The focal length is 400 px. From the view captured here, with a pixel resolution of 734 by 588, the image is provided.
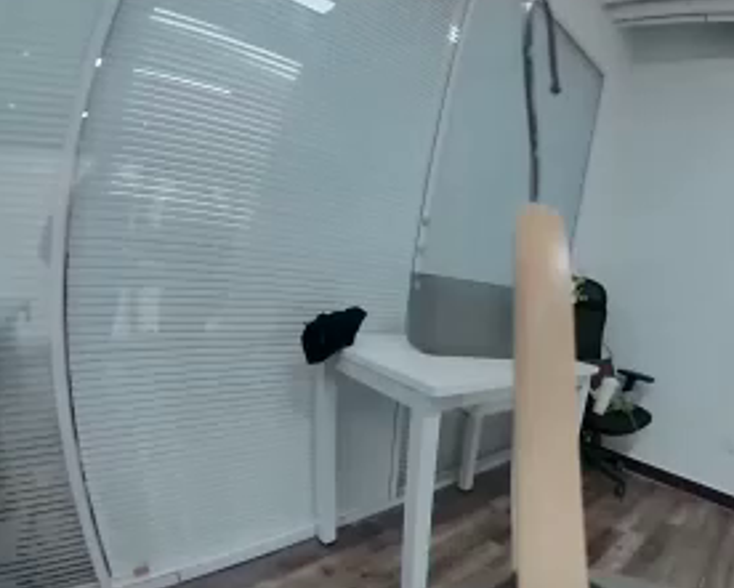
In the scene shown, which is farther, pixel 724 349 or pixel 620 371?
pixel 620 371

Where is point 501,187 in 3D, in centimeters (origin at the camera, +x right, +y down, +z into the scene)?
(55.4, -48.4, 171.3)

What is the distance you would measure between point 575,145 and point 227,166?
173.9 centimetres

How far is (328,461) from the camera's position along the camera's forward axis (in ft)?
4.349

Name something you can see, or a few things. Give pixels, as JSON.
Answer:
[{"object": "hanger", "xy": [541, 504]}]

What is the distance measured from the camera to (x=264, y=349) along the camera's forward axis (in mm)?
1271

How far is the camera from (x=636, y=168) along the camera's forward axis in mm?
2006

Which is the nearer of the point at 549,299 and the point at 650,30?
the point at 549,299

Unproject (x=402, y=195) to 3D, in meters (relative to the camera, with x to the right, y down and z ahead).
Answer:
(0.115, -0.346, 1.461)

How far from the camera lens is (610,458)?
6.143ft

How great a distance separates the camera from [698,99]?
5.732ft

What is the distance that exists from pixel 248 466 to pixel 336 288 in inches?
24.51

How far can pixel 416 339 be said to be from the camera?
1.246 m

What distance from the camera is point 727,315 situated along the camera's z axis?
4.853ft

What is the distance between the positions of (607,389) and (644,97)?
186.1cm

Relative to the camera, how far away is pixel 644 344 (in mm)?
1839

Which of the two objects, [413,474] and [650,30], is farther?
[650,30]

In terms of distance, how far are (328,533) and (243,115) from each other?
132.2 centimetres
